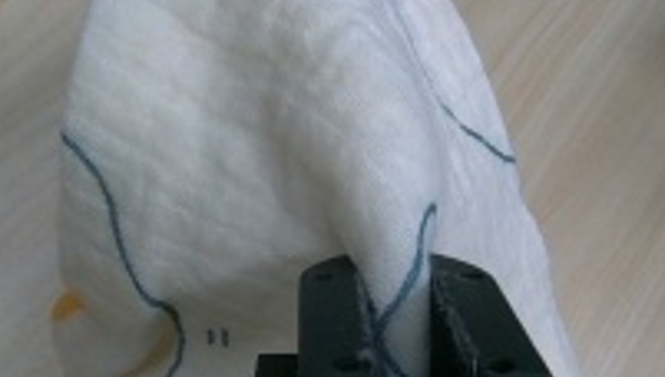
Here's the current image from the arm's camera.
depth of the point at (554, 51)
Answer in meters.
Roughly 0.275 m from the viewpoint.
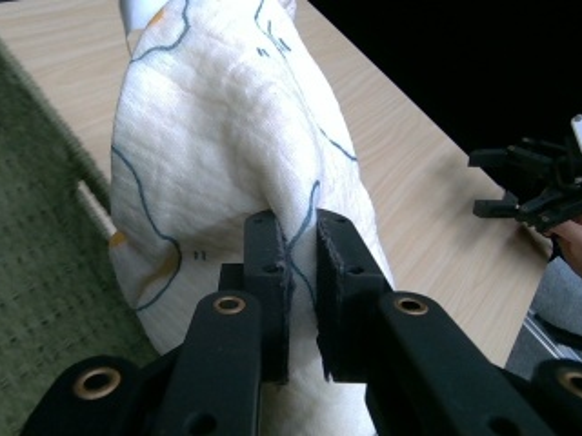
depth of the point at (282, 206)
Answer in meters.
Roughly 0.091 m from the viewpoint.
